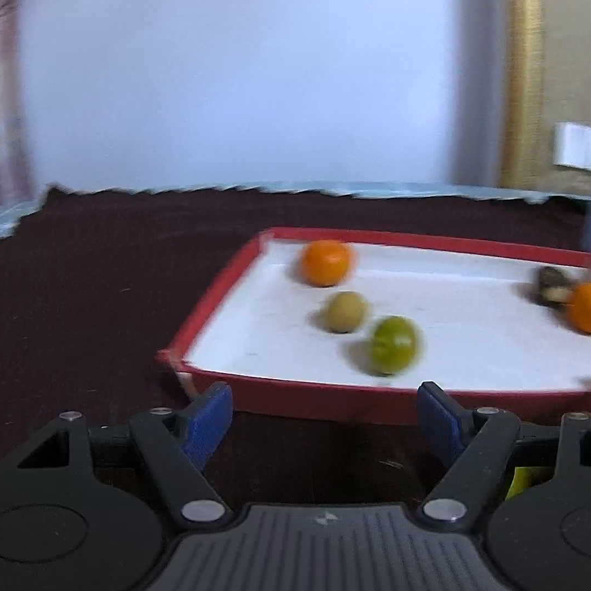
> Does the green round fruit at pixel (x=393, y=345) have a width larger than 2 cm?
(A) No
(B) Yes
(B) Yes
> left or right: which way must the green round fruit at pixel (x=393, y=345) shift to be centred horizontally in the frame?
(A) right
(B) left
(B) left
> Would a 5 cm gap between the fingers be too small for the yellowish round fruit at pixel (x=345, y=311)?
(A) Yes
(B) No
(B) No
